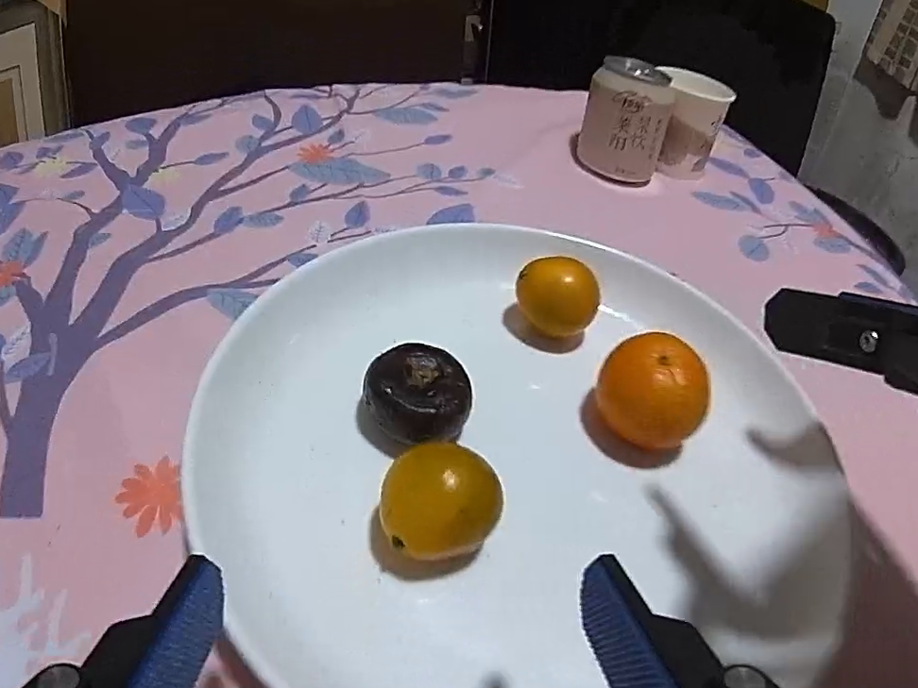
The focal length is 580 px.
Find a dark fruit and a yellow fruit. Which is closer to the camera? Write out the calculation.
Dark fruit: at (416, 389), depth ≈ 20.9 cm
Yellow fruit: at (443, 495), depth ≈ 17.0 cm
Compare the depths: 17.0 < 20.9
Answer: yellow fruit
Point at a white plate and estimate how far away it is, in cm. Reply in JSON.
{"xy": [458, 683], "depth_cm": 16.4}
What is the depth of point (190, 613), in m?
0.098
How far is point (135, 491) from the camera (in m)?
0.206
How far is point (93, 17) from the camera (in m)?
0.826
